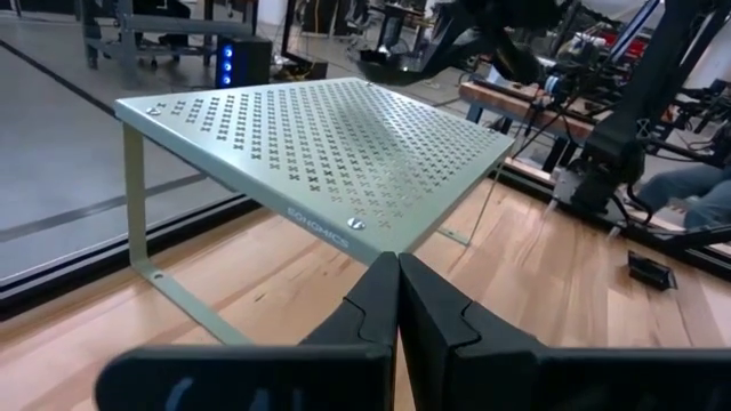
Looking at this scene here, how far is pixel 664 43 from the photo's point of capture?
52.8 cm

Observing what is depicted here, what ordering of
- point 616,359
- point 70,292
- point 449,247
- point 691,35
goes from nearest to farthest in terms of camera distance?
point 616,359, point 70,292, point 449,247, point 691,35

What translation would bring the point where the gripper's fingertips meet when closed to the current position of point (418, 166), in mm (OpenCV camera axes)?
(28, -52, 172)

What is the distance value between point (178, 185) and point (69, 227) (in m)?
0.507

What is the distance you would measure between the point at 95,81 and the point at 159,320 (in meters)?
3.147

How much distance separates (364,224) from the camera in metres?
0.192

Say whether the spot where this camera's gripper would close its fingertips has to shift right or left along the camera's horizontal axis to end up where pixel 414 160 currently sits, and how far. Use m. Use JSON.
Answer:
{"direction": "right", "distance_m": 0.025}

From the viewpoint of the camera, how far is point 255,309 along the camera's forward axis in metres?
0.316

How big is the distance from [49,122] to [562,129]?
2.601 metres

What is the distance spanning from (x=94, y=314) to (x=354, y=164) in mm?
227

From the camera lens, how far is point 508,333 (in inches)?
2.45

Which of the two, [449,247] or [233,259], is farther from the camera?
[449,247]

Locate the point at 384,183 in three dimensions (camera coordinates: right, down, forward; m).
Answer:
(0.010, -0.017, 0.241)

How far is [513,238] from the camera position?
535mm

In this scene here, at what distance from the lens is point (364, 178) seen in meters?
0.240

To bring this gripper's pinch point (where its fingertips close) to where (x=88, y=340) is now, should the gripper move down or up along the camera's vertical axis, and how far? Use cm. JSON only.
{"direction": "down", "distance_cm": 7.4}

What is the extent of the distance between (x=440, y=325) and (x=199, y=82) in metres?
3.570

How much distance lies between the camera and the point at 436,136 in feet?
1.165

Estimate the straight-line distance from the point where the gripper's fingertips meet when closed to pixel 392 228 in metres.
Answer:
0.087

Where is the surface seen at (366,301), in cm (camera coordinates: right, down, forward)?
(0.0, 1.8, 7.3)

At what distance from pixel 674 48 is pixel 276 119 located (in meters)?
0.576

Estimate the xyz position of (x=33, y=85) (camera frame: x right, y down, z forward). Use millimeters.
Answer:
(-2172, -805, 2380)

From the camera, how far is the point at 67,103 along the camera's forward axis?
89.54 inches

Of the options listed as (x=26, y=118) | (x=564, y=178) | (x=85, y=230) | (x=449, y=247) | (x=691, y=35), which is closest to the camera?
(x=449, y=247)

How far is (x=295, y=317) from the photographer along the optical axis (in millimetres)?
319

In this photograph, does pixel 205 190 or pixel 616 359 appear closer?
pixel 616 359

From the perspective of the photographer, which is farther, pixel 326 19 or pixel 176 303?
pixel 326 19
